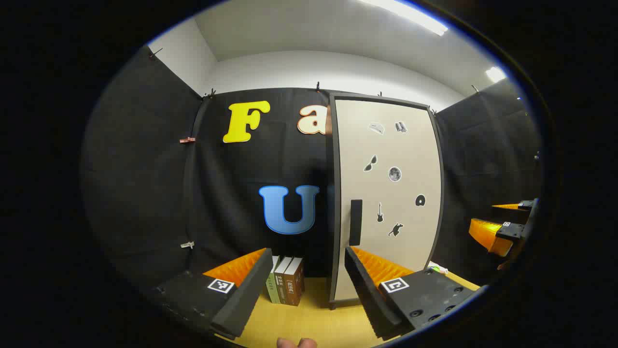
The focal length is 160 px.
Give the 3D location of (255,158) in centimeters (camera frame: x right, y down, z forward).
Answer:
(-29.7, -10.5, 83.7)

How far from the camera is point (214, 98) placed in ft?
2.735

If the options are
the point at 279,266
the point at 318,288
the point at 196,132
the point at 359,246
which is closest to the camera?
the point at 359,246

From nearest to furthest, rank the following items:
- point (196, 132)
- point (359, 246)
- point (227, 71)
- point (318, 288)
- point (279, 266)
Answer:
point (359, 246), point (279, 266), point (318, 288), point (196, 132), point (227, 71)

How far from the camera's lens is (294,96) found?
0.908 meters

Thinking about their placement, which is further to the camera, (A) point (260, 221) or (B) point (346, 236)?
(A) point (260, 221)

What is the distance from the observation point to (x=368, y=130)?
1.339 feet

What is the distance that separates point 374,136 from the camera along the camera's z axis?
404 millimetres

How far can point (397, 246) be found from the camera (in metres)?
0.373

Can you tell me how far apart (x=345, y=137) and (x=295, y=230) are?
64.9cm

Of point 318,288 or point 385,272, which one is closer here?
point 385,272

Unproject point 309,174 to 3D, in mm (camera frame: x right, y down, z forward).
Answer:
(7, -5, 857)

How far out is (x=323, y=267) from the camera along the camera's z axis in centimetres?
79.4

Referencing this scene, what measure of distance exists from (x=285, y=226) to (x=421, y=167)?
74.0 cm

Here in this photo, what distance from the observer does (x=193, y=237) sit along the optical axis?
26.95 inches

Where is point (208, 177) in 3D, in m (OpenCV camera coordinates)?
(-0.581, 0.017, 0.766)

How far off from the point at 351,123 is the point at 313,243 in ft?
2.448

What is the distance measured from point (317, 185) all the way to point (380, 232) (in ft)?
1.681

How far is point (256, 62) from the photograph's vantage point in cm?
92.3

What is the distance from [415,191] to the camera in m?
0.379

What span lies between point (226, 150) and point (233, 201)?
0.341 m

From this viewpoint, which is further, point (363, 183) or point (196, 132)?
point (196, 132)

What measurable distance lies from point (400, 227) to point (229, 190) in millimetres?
842
